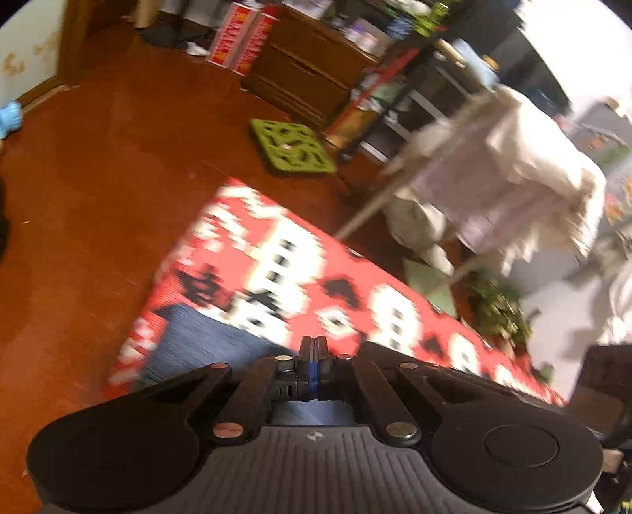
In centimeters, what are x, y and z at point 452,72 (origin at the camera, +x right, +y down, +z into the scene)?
(57.9, -86.0, 92.8)

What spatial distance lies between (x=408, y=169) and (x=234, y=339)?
743 mm

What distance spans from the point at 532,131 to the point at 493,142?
0.097 metres

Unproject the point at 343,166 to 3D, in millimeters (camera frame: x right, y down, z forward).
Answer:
(127, -511, 1309)

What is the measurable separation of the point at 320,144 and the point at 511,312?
4.519 feet

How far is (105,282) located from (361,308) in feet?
2.058

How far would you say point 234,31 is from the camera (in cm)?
107.7

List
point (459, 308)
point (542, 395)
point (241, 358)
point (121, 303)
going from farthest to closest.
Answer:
point (459, 308)
point (121, 303)
point (542, 395)
point (241, 358)

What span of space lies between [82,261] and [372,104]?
125.1cm

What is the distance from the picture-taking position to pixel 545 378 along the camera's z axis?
115.6 cm

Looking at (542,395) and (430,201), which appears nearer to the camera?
(542,395)

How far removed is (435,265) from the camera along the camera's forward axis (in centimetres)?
126.7

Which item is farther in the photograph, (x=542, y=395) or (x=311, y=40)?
(x=311, y=40)

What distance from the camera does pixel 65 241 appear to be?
0.546 metres

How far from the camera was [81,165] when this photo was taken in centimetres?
64.1

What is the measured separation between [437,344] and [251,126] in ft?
3.796

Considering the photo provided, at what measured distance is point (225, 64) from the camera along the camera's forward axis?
4.063 ft

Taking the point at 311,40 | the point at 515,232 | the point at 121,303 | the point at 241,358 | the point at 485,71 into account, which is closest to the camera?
the point at 241,358

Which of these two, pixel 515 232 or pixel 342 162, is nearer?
pixel 515 232

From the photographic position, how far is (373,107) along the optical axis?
1147 millimetres

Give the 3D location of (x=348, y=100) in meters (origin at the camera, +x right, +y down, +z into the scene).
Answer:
(0.152, -0.816, 1.188)

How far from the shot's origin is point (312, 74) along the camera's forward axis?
1141 mm

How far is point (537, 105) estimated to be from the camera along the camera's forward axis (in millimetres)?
820
